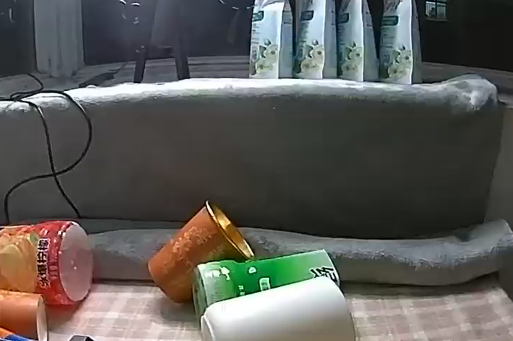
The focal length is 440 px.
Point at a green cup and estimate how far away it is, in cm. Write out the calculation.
Location: (217, 281)
Opposite edges: (193, 292), (330, 259)
Size in pixels = sqrt((330 - 193)^2 + (292 - 259)^2) = 141 px
True size ≈ 12.2 cm
Depth = focal length * true size / size in pixels = 440 * 12.2 / 141 = 38.1 cm
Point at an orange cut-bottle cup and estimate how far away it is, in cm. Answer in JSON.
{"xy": [209, 236], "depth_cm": 38.7}
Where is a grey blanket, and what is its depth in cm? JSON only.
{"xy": [474, 253], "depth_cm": 41.5}
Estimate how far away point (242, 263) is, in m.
0.37
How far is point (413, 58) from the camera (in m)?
0.56
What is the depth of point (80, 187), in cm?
48.2
